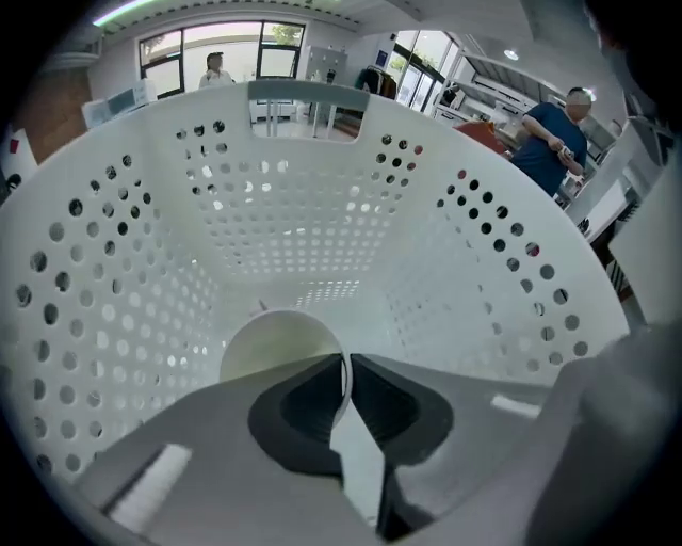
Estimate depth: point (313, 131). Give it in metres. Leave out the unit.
2.04
